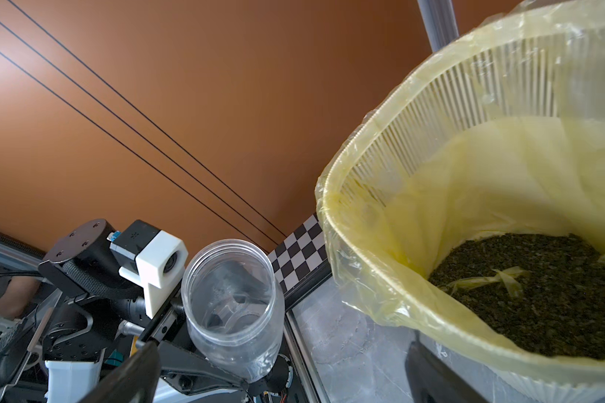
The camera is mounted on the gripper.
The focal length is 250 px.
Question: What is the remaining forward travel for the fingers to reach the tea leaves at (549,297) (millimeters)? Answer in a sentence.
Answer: The tea leaves at (549,297) lies ahead of the gripper tips, along the gripper axis, by 171 mm.

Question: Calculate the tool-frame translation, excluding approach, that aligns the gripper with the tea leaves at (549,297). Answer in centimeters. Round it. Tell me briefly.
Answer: You'd move 33 cm right and 13 cm down.

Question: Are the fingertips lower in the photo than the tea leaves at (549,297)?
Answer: Yes.

